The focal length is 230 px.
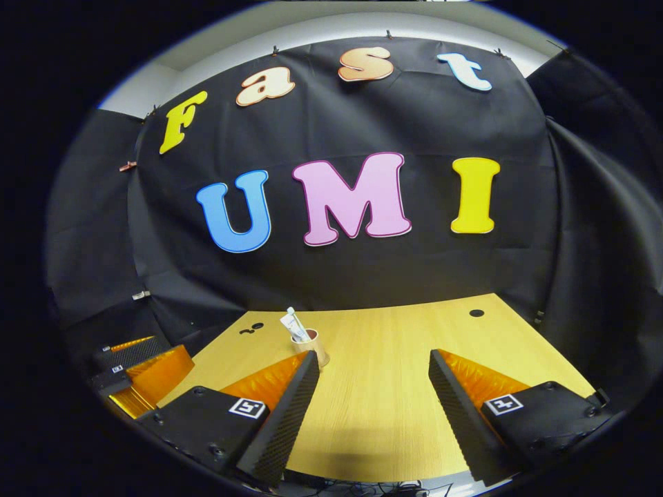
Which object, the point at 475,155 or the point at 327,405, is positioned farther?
the point at 475,155

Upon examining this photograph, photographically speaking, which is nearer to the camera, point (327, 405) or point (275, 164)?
point (327, 405)

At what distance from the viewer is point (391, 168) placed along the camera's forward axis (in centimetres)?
62.5

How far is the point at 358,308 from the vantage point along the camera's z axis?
2.769 ft

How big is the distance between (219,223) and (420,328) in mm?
829

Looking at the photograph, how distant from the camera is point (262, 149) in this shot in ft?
2.170

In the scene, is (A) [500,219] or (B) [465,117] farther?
(A) [500,219]

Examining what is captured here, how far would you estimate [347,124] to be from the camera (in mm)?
595

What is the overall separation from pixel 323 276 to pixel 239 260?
1.147 feet

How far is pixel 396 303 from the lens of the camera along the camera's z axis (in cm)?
80.0

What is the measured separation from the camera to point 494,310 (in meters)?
0.582

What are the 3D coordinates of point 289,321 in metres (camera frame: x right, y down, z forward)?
(-0.115, 0.210, 0.540)

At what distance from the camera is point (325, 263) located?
77.9 cm

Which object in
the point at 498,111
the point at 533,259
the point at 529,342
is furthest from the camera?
the point at 533,259

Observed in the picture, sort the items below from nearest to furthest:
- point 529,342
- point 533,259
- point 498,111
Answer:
point 529,342 → point 498,111 → point 533,259

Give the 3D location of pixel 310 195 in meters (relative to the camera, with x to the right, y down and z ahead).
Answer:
(-0.071, -0.194, 0.694)

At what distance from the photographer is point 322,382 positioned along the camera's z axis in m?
0.470

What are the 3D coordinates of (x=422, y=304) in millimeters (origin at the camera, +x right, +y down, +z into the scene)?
(345, 248, 778)

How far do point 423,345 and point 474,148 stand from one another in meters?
0.717

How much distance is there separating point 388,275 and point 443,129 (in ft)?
1.962

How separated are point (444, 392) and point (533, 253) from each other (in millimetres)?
874

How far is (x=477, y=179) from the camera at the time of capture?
1.879 feet

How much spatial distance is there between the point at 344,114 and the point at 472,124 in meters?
0.418
